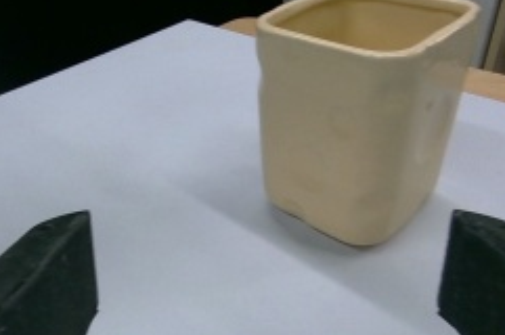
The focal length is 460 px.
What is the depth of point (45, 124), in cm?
38.2
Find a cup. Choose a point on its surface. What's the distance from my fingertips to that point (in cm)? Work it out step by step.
Where the fingertips would meet: at (265, 233), depth ≈ 11.2 cm
Cup: at (336, 55), depth ≈ 18.1 cm
Forward = object depth - fingertip depth = 18.1 - 11.2 = 6.9 cm
Right of the fingertips ≈ 3.4 cm
Down from the fingertips ≈ -6.7 cm
Distance = sqrt(forward^2 + right^2 + down^2) = sqrt(6.9^2 + 3.4^2 + (-6.7)^2) = 10.2 cm
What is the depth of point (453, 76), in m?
0.20
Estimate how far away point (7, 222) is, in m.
0.29
